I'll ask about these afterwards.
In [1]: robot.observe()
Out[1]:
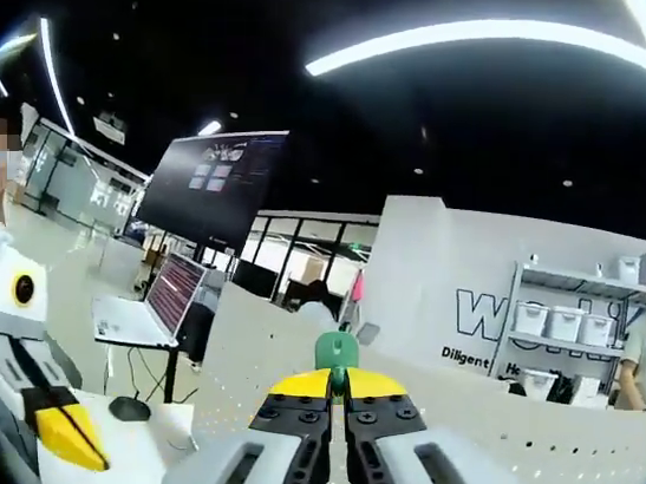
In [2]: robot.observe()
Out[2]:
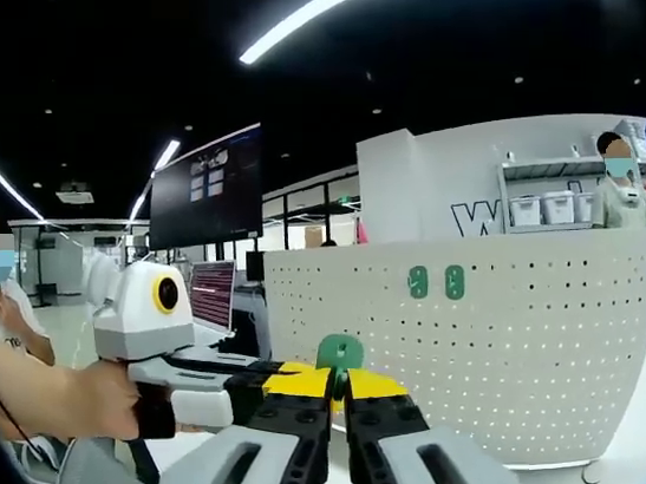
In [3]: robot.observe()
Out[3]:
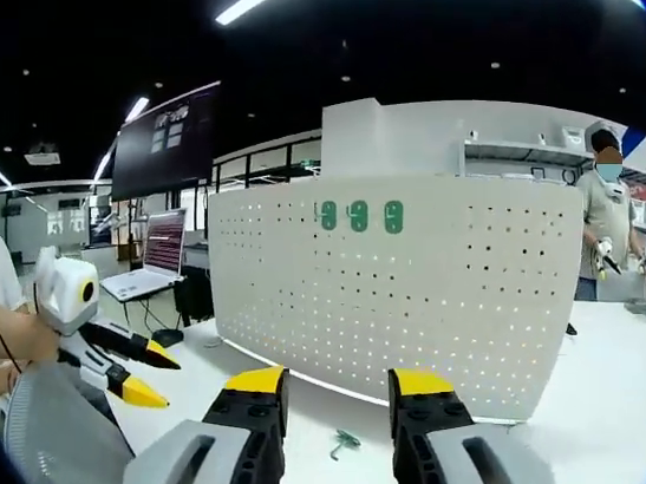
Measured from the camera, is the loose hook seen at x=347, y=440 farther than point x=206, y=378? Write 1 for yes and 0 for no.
0
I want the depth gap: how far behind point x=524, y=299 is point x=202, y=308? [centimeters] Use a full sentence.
The additional distance from the camera to point x=202, y=308, beyond point x=524, y=299, is 228.4 centimetres.
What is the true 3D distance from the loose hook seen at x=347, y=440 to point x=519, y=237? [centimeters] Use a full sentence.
The straight-line distance between the loose hook seen at x=347, y=440 and point x=519, y=237 is 35.8 centimetres.
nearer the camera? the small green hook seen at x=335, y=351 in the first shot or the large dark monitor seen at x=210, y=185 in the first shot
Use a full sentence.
Between the small green hook seen at x=335, y=351 in the first shot and the large dark monitor seen at x=210, y=185 in the first shot, the one closer to the camera is the small green hook.
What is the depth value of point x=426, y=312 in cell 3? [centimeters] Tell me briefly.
The depth of point x=426, y=312 in cell 3 is 31.3 centimetres.
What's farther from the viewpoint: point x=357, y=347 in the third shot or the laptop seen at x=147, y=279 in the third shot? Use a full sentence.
In terms of distance to the camera, between point x=357, y=347 in the third shot and the laptop seen at x=147, y=279 in the third shot the larger belongs to the laptop seen at x=147, y=279 in the third shot.
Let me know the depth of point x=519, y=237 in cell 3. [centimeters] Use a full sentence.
The z-distance from the camera to point x=519, y=237 in cell 3 is 24.1 centimetres.
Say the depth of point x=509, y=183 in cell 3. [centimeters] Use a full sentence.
Looking through the camera, point x=509, y=183 in cell 3 is about 24.2 centimetres away.
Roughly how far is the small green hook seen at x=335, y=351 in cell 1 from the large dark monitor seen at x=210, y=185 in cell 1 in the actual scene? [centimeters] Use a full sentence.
distance from the small green hook seen at x=335, y=351 in cell 1 to the large dark monitor seen at x=210, y=185 in cell 1 is roughly 65.4 centimetres
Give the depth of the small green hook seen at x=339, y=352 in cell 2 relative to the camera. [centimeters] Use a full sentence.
The range from the camera to the small green hook seen at x=339, y=352 in cell 2 is 12.1 centimetres.
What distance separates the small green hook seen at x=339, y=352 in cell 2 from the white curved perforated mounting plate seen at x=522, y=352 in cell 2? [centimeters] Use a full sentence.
The actual distance between the small green hook seen at x=339, y=352 in cell 2 and the white curved perforated mounting plate seen at x=522, y=352 in cell 2 is close to 27.0 centimetres.
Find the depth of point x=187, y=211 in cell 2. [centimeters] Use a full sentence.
Relative to the camera, point x=187, y=211 in cell 2 sits at a depth of 78.5 centimetres.
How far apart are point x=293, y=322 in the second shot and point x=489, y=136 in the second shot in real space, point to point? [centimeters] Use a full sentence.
The vector from point x=293, y=322 in the second shot to point x=489, y=136 in the second shot has a length of 293.5 centimetres.
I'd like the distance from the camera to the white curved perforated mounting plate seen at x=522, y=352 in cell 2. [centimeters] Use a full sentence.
The estimated depth of the white curved perforated mounting plate seen at x=522, y=352 in cell 2 from the camera is 21.5 centimetres.
